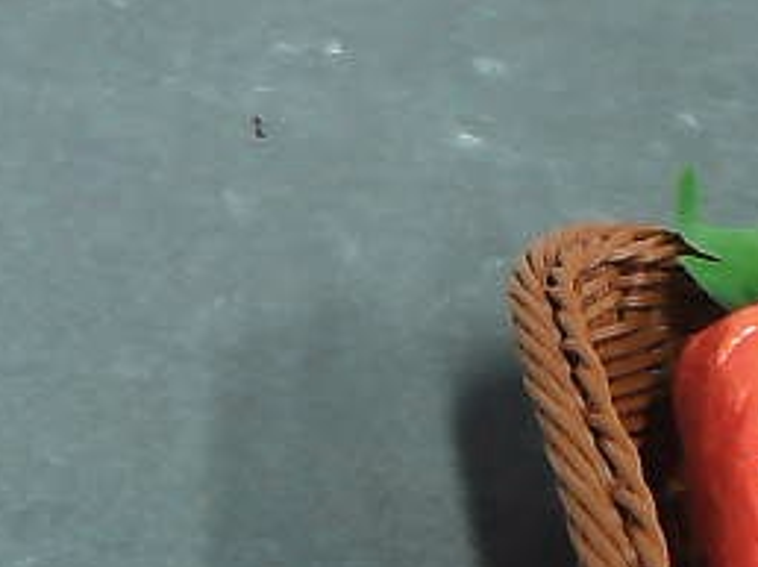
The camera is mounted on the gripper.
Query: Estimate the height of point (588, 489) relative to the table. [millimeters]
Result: Its height is 67 millimeters.
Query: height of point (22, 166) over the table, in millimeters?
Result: It's 0 millimeters up.
